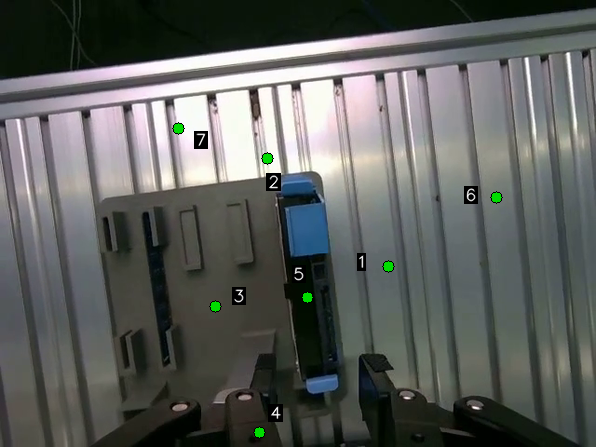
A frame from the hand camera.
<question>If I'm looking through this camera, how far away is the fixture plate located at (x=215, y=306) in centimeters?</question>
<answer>The fixture plate located at (x=215, y=306) sits about 34.4 cm away.</answer>
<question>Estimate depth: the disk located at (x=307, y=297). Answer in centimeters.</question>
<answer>19.6 cm, roughly.</answer>
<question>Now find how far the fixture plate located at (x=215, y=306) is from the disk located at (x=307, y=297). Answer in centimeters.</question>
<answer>Somewhere around 17.3 cm.</answer>
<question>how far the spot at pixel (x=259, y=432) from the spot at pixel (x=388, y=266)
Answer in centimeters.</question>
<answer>Around 27.8 cm, point to point.</answer>
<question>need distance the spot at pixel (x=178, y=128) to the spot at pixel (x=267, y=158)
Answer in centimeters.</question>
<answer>Just about 8.9 cm.</answer>
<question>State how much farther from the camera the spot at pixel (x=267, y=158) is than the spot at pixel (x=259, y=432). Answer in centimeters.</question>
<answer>Estimated 25.4 cm.</answer>
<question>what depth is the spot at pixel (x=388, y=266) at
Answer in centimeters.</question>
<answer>Maybe 35.5 cm.</answer>
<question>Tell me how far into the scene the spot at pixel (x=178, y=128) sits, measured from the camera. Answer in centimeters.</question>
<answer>That's 34.8 cm.</answer>
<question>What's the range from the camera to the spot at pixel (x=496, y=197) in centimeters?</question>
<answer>It's about 35.4 cm away.</answer>
